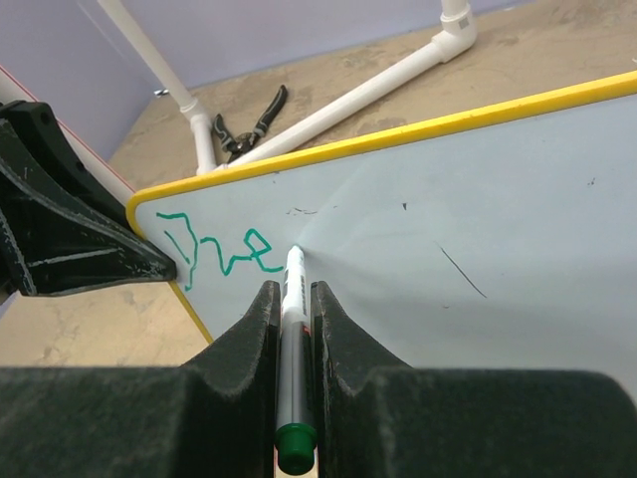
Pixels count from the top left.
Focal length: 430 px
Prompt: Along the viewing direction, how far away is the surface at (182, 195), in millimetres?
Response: 225

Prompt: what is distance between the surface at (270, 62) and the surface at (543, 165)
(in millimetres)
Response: 702

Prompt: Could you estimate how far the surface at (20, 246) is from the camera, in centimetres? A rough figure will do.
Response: 23

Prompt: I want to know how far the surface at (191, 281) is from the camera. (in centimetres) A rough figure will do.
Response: 27

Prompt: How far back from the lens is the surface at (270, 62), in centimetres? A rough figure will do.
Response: 77

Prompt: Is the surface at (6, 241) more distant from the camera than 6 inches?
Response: Yes

